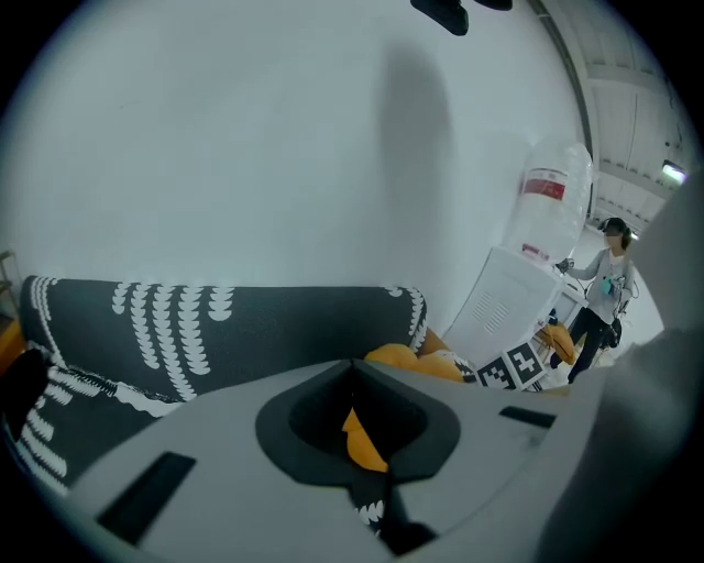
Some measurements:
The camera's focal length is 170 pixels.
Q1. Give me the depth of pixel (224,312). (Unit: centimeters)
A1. 26.8

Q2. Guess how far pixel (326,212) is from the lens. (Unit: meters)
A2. 0.306

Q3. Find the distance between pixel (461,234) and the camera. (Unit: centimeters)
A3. 44.9

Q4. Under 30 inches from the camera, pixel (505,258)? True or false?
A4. true

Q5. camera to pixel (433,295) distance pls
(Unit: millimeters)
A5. 541

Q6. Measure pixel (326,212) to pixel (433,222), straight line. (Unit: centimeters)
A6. 27.9

